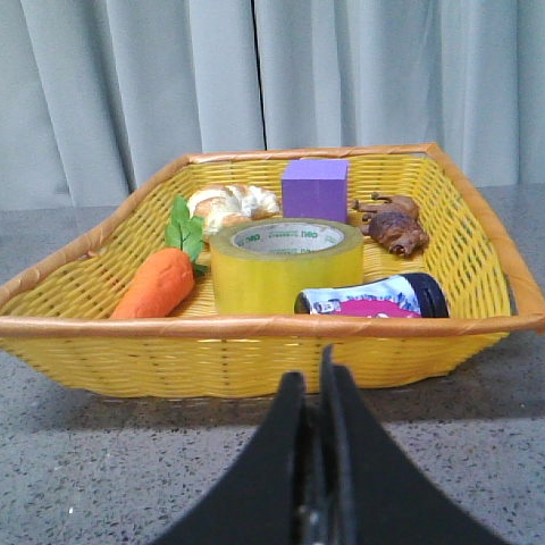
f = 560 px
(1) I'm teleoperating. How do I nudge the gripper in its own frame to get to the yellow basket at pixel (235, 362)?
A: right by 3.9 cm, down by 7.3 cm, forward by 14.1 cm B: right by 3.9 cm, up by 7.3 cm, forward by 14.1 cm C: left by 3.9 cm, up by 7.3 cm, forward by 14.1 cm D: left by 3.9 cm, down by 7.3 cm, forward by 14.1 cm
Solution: D
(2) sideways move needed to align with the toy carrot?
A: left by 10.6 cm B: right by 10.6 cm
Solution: A
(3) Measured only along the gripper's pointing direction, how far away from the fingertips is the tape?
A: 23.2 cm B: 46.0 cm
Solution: A
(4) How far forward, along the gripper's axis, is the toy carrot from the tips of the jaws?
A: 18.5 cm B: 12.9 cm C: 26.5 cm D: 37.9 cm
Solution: C
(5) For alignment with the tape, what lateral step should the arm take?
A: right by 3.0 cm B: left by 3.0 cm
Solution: B
